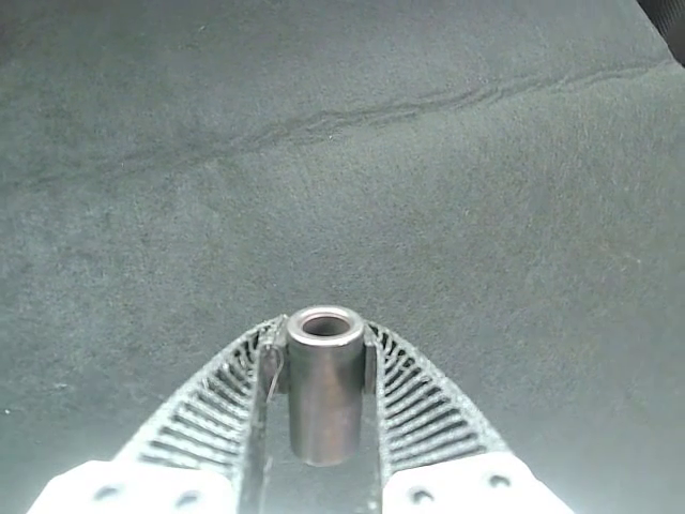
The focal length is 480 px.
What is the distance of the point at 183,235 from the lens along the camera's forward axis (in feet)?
0.830

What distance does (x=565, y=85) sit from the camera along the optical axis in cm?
37.4

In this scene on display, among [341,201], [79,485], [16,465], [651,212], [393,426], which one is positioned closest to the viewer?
[79,485]

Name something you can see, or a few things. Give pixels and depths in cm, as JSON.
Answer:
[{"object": "grey sleeve", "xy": [324, 386], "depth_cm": 12.2}]

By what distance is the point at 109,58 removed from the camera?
0.273 metres

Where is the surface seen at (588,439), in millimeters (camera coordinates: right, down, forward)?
(136, 106, 281)

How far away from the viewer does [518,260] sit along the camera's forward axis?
30.9 centimetres

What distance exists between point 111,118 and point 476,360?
0.797 ft

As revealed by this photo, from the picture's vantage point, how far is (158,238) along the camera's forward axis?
249mm

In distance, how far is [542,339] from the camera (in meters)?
0.294

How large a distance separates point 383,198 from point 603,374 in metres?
0.173

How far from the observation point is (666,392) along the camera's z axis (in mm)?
308

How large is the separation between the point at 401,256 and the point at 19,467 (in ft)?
0.684

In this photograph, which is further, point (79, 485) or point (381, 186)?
point (381, 186)

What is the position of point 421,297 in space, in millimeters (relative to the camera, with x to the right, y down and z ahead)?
(39, 23, 281)

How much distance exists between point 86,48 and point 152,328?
0.539 ft

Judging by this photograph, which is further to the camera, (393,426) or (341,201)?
(341,201)

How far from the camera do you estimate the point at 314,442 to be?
130mm
